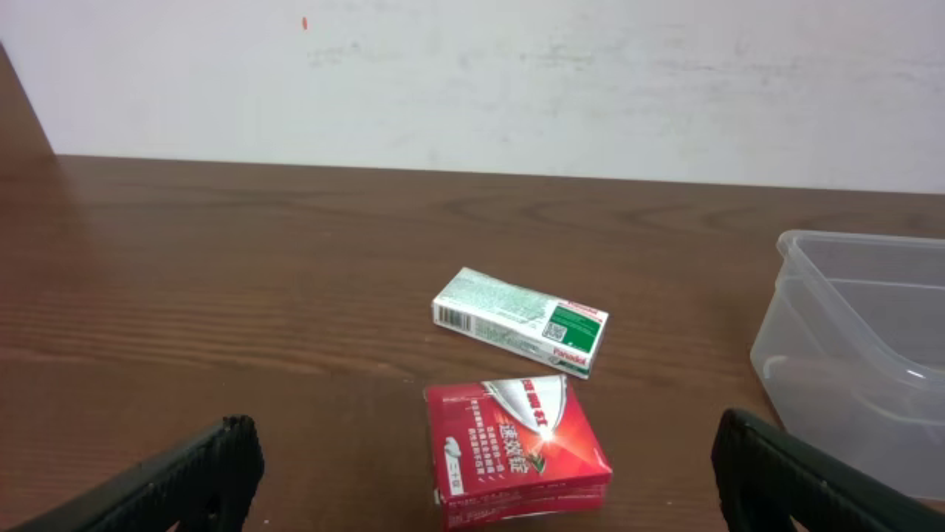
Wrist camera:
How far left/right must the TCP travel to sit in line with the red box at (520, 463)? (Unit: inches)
Something like 0.9 in right.
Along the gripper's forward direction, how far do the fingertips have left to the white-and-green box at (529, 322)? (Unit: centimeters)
21.0 cm along the approach axis.
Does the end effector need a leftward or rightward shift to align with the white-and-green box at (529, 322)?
Easy: right.
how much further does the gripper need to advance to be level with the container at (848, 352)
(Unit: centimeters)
About 12.5 cm.
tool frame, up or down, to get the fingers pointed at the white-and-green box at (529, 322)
It's down.
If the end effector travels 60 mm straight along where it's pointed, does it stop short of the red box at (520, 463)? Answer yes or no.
Yes
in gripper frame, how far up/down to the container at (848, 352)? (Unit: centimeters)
It's 7.2 cm down in the gripper's frame.
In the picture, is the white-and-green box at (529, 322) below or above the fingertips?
In the picture, the white-and-green box at (529, 322) is above the fingertips.
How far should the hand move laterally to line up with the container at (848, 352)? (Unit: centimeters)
18.8 cm right or so.
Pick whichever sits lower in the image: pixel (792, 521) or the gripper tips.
Pixel (792, 521) is lower in the image.
